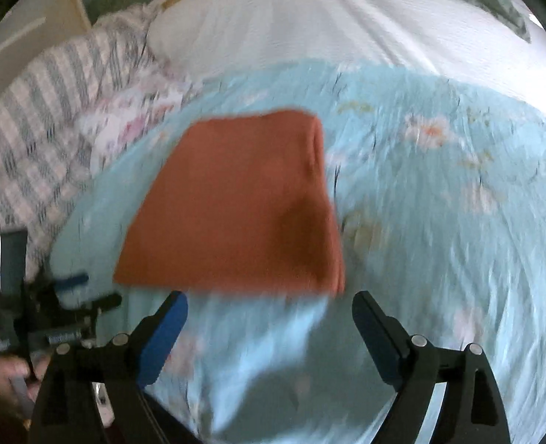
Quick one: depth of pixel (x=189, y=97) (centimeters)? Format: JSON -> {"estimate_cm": 59}
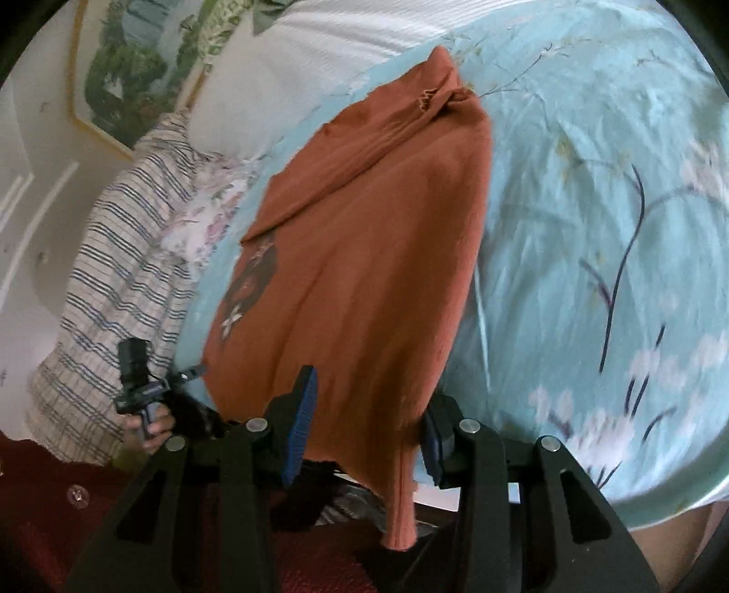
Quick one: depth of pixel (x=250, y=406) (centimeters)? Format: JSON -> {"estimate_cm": 24}
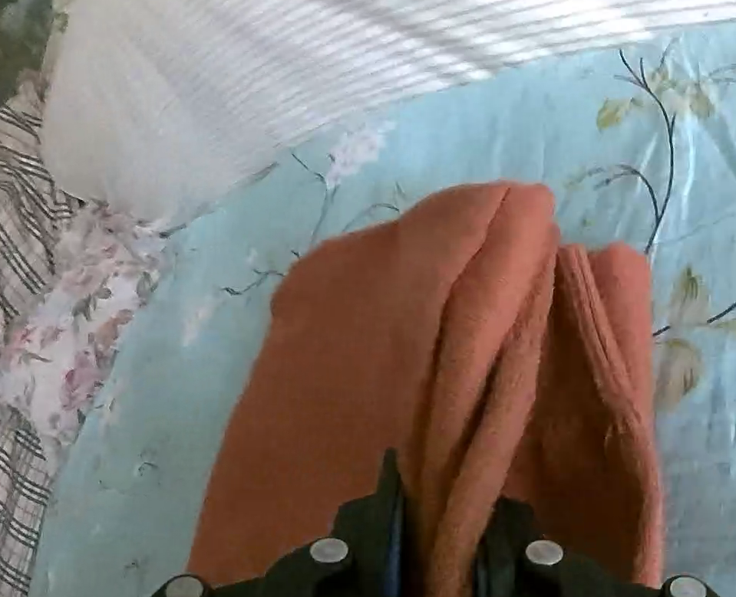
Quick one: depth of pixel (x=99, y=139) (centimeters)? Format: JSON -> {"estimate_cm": 55}
